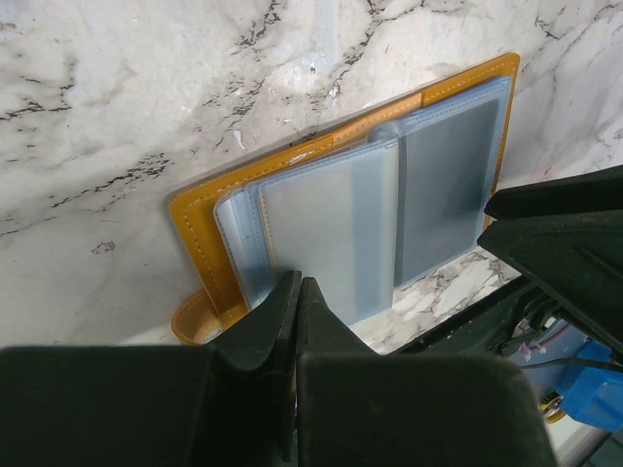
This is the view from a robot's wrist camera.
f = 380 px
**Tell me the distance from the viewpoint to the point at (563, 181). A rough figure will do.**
18 cm.

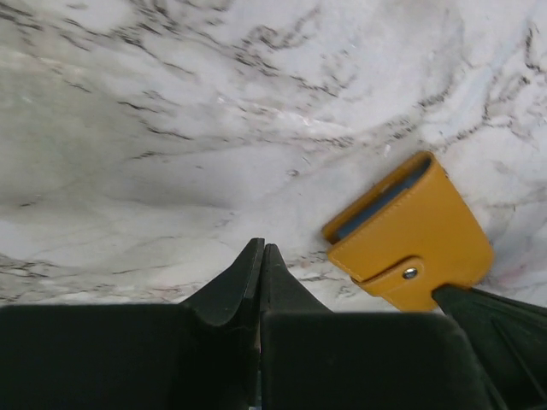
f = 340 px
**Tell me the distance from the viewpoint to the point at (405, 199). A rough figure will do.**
17 cm.

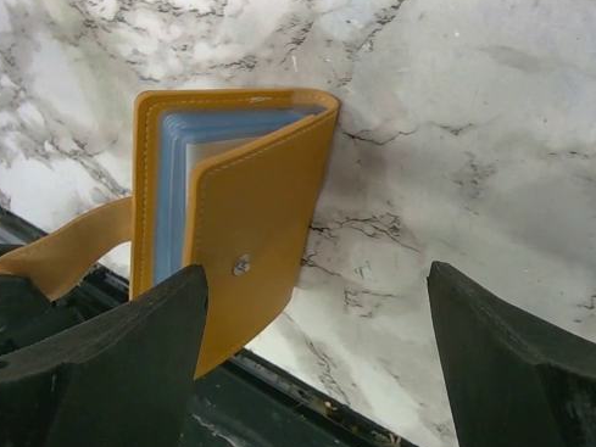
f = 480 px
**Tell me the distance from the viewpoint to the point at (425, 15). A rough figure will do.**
15 cm.

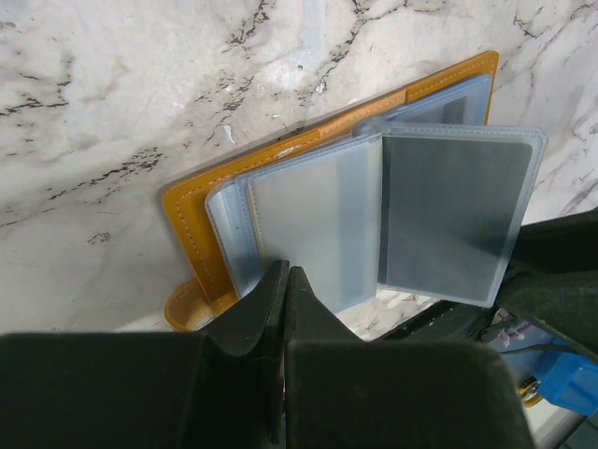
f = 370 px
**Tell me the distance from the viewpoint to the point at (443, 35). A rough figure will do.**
14 cm.

